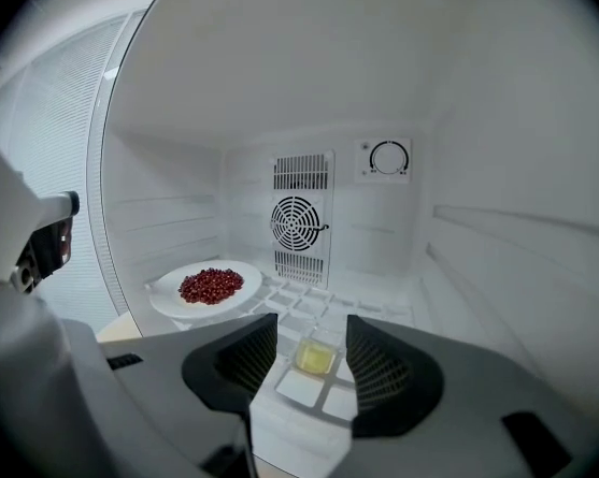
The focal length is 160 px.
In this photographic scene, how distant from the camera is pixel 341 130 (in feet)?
0.586

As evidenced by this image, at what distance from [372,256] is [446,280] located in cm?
11.0

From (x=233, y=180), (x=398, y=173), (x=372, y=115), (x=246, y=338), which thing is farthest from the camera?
(x=233, y=180)

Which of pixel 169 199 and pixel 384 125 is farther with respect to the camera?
pixel 169 199

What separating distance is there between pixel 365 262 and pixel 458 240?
0.425ft

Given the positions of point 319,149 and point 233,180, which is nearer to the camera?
point 319,149

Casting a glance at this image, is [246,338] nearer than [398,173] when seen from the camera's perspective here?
Yes

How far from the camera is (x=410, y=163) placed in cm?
15.3

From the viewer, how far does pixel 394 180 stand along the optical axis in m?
0.167

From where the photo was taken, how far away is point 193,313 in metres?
0.148

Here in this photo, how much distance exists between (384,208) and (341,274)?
10.9 cm

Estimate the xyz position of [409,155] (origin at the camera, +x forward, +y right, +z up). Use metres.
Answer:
(0.150, 0.125, 0.097)

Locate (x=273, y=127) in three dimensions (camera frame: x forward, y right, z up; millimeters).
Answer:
(202, -38, 157)

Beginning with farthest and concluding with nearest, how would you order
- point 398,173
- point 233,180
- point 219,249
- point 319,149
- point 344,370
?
point 219,249 → point 233,180 → point 319,149 → point 398,173 → point 344,370

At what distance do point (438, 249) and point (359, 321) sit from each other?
10.2 cm

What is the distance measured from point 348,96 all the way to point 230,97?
0.377 feet

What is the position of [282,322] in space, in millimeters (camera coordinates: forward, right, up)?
(163, -19, -90)

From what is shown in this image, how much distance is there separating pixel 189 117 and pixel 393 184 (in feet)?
0.862

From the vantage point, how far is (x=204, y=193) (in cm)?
27.6

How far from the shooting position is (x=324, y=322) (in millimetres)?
166

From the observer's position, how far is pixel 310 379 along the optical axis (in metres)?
0.100

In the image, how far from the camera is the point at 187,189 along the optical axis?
246 mm

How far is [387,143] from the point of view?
159 mm
